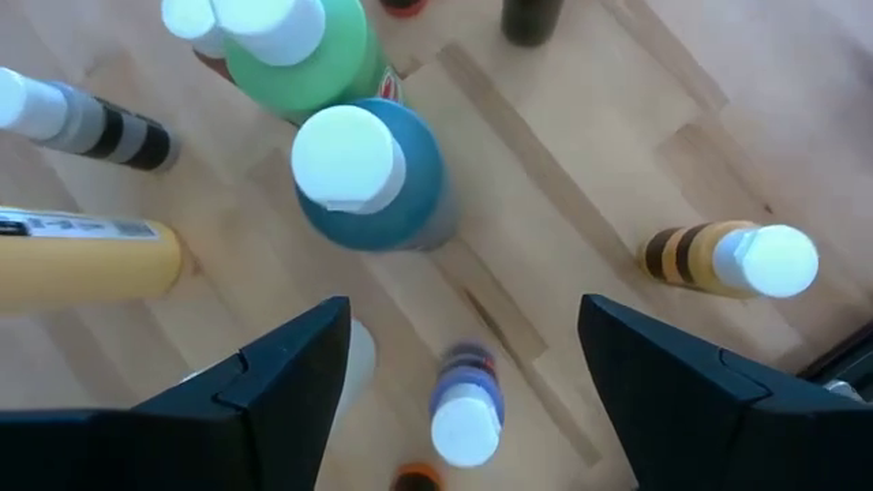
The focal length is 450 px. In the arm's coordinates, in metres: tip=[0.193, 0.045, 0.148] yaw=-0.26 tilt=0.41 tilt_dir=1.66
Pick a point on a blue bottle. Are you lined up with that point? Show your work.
Blue bottle: at (367, 172)
Where the gripper would land: (490, 277)
Error right in the image ≈ -0.027 m
Error up in the image ≈ 0.035 m
Image right, in the arm's axes = (cos(yaw), sin(yaw)) = (cos(-0.26), sin(-0.26)) = (0.966, -0.257)
Image up, in the arm's axes = (-sin(yaw), cos(yaw)) = (0.257, 0.966)
Move = error right × image right + error up × image up = -0.027 × (0.966, -0.257) + 0.035 × (0.257, 0.966) = (-0.017, 0.041) m
Goal = tip + move = (0.193, 0.045) + (-0.017, 0.041) = (0.176, 0.086) m
Length of the move = √((-0.017)² + 0.041²) = 0.044 m
Lined up (within 0.02 m)? 0.044 ≥ 0.02, so no
